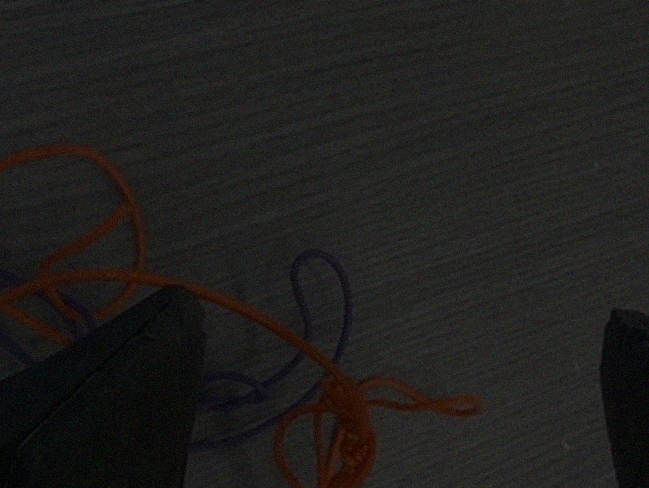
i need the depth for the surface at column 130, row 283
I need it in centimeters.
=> 22.2 centimeters
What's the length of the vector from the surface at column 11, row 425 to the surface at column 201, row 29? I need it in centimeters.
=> 16.2 centimeters
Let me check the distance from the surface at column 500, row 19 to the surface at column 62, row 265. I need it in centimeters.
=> 14.4 centimeters
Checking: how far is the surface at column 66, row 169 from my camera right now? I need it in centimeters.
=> 22.3 centimeters
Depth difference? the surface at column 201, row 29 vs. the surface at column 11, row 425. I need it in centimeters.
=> 14.4 centimeters
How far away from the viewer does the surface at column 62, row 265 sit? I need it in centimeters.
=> 22.1 centimeters
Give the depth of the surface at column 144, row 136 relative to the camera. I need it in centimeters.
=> 22.9 centimeters
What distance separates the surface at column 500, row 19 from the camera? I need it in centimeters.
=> 26.4 centimeters
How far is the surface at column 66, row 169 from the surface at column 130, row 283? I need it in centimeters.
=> 3.2 centimeters
